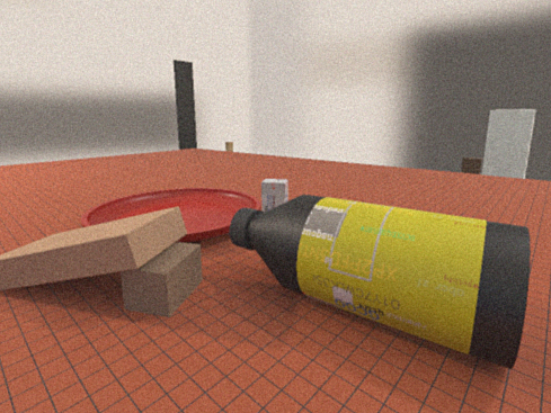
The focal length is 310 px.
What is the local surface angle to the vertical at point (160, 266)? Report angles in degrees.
90
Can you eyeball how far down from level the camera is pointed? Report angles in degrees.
16
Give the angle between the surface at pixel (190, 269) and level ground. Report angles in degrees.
90
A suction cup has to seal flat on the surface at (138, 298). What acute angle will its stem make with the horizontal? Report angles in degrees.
0
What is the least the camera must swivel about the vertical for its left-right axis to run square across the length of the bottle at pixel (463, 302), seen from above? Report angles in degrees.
56
